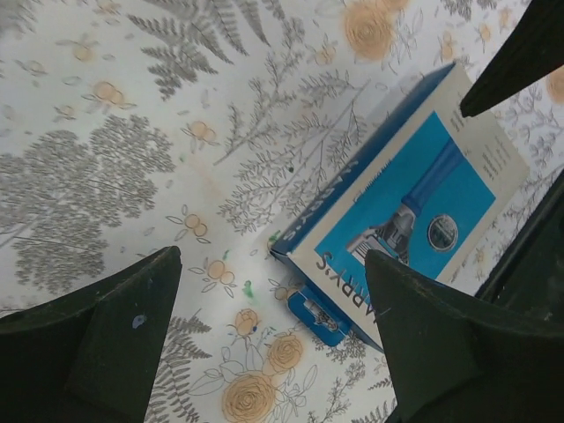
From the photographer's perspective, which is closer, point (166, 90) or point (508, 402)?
point (508, 402)

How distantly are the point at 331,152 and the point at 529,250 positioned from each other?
23.4 cm

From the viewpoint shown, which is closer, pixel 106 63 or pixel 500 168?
pixel 106 63

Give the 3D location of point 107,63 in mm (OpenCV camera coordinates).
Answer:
(-102, -92, 208)

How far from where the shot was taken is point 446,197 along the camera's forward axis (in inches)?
9.94

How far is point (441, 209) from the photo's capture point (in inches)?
9.89

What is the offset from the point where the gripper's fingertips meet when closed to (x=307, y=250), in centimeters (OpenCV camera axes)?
(2.1, 0.4, 6.7)

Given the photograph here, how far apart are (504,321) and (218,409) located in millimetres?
222

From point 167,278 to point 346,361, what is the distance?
7.57 inches

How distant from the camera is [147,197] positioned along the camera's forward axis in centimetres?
22.0

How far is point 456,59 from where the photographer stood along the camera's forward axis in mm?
293

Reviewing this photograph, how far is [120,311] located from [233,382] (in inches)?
6.95

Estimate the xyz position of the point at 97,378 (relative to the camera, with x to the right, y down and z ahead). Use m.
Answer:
(-0.043, 0.039, 0.082)

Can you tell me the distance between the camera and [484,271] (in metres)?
0.32

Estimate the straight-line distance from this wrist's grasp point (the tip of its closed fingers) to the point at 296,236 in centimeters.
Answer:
7.4

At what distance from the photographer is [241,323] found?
24.4 cm

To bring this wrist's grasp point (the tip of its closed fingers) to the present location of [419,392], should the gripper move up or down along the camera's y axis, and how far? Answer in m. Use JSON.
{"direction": "down", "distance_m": 0.031}

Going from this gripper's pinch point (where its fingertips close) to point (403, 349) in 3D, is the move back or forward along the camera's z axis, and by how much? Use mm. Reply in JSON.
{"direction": "back", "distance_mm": 42}

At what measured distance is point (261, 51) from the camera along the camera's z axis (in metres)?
0.24

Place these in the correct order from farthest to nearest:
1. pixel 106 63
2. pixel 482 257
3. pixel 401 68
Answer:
pixel 482 257
pixel 401 68
pixel 106 63

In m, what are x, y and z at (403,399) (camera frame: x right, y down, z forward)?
(0.040, 0.058, 0.108)

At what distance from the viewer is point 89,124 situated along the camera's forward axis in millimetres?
207

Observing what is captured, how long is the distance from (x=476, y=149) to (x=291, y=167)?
0.14 metres

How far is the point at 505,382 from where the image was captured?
0.198 ft

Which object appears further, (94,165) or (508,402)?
(94,165)

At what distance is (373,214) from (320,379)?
5.32 inches

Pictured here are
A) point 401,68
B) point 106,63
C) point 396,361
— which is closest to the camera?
point 396,361
